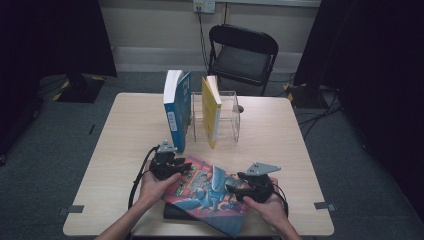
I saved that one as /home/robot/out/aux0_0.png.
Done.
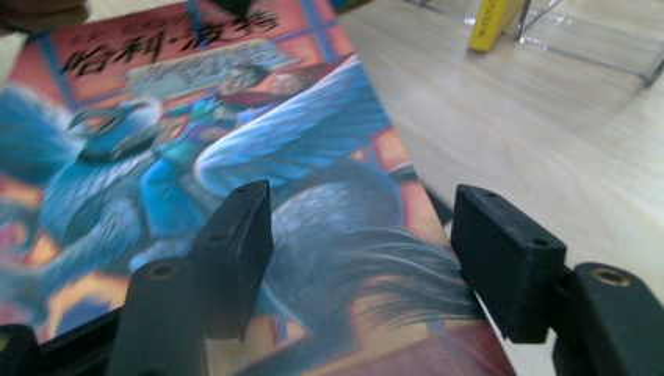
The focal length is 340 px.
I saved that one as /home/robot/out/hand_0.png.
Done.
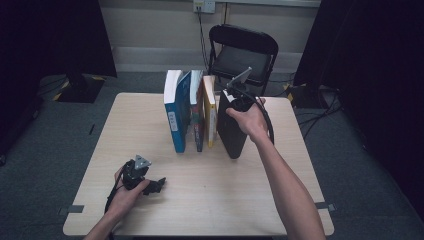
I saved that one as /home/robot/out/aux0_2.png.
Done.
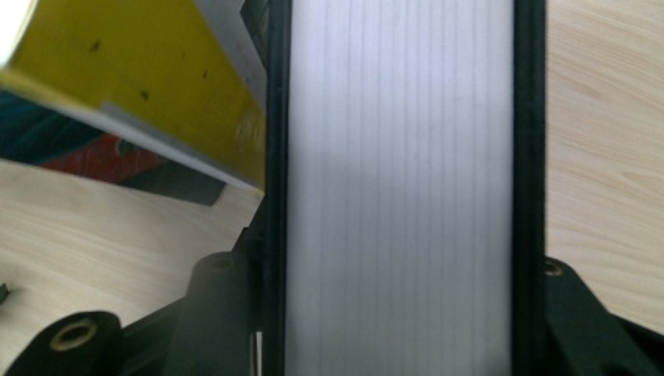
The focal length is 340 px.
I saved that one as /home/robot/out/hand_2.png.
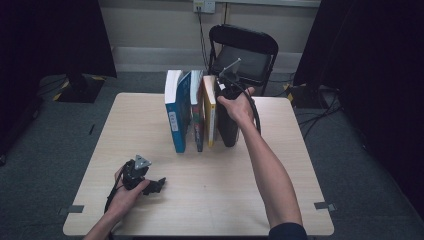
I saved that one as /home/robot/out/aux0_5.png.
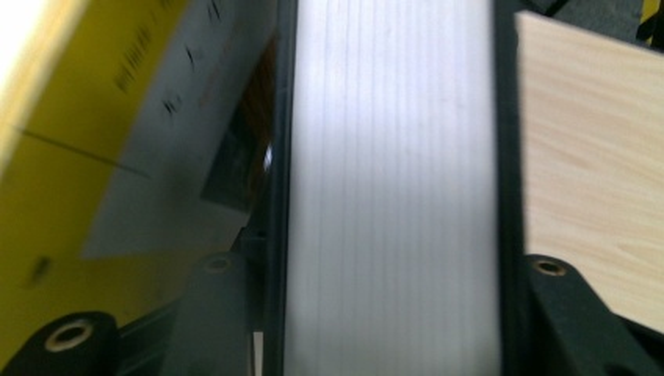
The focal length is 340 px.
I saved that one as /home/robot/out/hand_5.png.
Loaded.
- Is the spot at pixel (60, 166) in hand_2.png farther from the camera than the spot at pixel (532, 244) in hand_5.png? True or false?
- false
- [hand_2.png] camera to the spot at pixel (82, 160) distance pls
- 13.4 centimeters
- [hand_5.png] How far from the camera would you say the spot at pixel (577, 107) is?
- 27.7 centimeters
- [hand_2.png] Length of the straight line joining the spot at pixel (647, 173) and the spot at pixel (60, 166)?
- 39.1 centimeters
